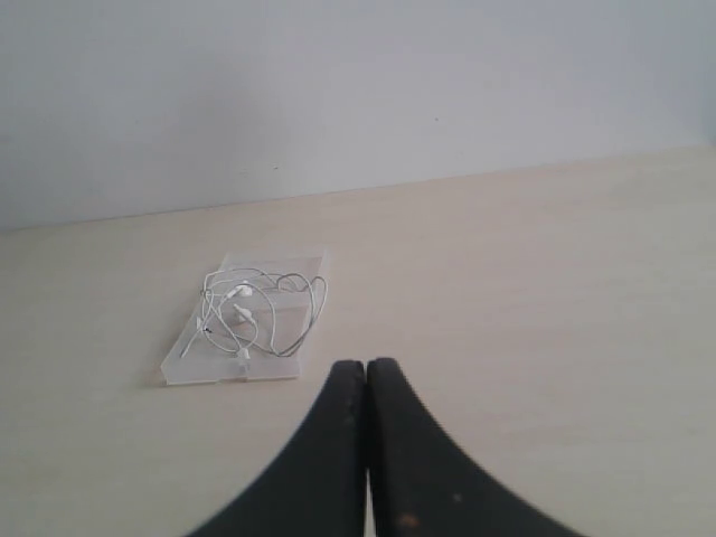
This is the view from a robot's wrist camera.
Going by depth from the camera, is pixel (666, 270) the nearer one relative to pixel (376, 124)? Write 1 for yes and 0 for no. 1
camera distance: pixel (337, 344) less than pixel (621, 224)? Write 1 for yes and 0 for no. 1
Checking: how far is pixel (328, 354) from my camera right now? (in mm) Roughly 437 mm.
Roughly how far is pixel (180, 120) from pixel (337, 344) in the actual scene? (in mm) Roughly 360 mm.
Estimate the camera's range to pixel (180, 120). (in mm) Roughly 650 mm.
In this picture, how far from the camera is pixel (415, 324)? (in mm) Roughly 453 mm.
